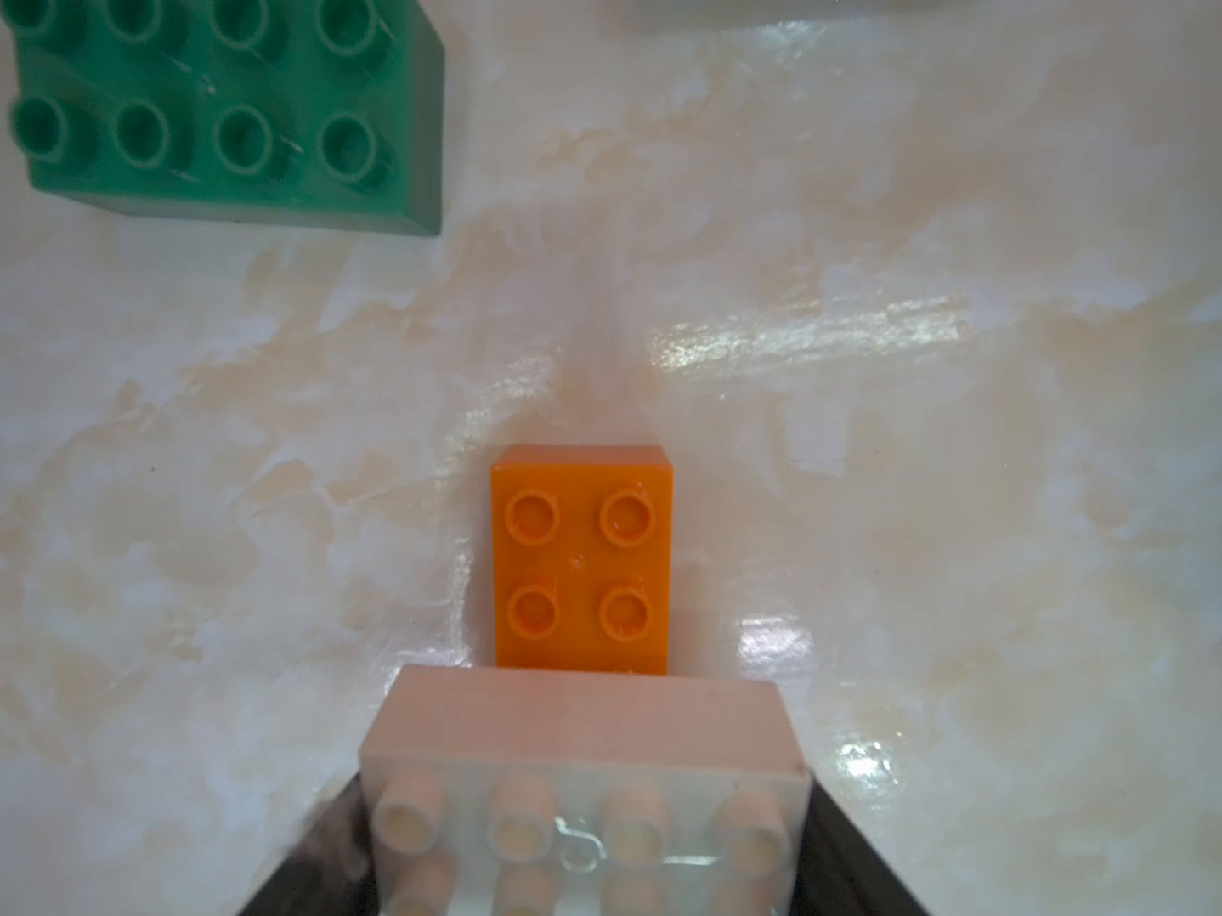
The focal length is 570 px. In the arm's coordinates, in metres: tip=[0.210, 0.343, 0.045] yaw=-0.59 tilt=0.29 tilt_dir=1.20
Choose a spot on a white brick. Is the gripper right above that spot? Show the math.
White brick: pixel (585, 736)
Spot straight below the gripper: (573, 808)
Gap right in the picture ≈ 0.003 m
Gap up in the picture ≈ 0.021 m
Picture right, in the arm's axes = (cos(yaw), sin(yaw)) = (cos(-0.59), sin(-0.59)) = (0.831, -0.556)
Picture up, in the arm's axes = (-sin(yaw), cos(yaw)) = (0.556, 0.831)
Move = gap right × picture right + gap up × picture up = 0.003 × (0.831, -0.556) + 0.021 × (0.556, 0.831) = (0.014, 0.016) m
New position = tip + move = (0.210, 0.343) + (0.014, 0.016) = (0.224, 0.359) m
Length of the move = √(0.014² + 0.016²) = 0.021 m
Lined up (within 0.02 m)? 0.021 ≥ 0.02, so no
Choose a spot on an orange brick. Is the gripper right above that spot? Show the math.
Orange brick: pixel (581, 558)
Spot straight below the gripper: (573, 808)
Gap right in the picture ≈ 0.001 m
Gap up in the picture ≈ 0.037 m
Picture right, in the arm's axes = (cos(yaw), sin(yaw)) = (cos(-0.59), sin(-0.59)) = (0.831, -0.556)
Picture up, in the arm's axes = (-sin(yaw), cos(yaw)) = (0.556, 0.831)
Move = gap right × picture right + gap up × picture up = 0.001 × (0.831, -0.556) + 0.037 × (0.556, 0.831) = (0.021, 0.030) m
New position = tip + move = (0.210, 0.343) + (0.021, 0.030) = (0.231, 0.373) m
Length of the move = √(0.021² + 0.030²) = 0.037 m
Lined up (within 0.02 m)? 0.037 ≥ 0.02, so no
